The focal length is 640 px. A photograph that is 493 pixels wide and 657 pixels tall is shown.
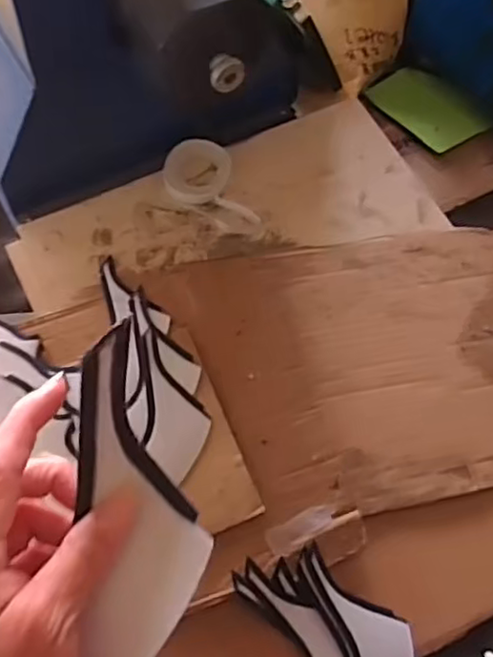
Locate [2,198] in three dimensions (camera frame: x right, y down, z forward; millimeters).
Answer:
(-278, -148, 715)

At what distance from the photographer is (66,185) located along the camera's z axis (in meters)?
0.708

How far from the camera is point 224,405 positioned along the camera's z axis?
2.035 feet

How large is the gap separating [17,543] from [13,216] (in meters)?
0.541

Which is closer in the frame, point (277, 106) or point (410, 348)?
point (410, 348)

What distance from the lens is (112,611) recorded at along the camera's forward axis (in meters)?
0.251

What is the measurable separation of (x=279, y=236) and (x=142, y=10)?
294 mm

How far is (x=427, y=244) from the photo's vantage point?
28.56 inches

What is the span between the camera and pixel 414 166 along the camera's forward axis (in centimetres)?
82.5

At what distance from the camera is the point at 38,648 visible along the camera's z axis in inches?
8.39

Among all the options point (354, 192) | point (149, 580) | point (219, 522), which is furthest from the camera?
point (354, 192)

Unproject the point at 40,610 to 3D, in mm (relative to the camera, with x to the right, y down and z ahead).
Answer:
(-70, 96, 218)

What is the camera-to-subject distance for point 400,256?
28.36 inches

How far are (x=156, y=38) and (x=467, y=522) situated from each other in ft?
1.677

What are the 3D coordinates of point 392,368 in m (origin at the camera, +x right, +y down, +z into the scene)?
(0.149, 0.041, 0.665)

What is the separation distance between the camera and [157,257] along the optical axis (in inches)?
27.97

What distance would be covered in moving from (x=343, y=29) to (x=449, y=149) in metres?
0.219

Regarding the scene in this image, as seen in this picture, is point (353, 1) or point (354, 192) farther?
point (353, 1)

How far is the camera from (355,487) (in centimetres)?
60.8

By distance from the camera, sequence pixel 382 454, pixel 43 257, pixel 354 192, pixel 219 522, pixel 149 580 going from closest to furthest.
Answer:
pixel 149 580 → pixel 219 522 → pixel 382 454 → pixel 43 257 → pixel 354 192

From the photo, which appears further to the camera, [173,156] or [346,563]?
[173,156]

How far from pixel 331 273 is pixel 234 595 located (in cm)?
34.3

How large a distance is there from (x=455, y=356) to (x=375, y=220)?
184 mm
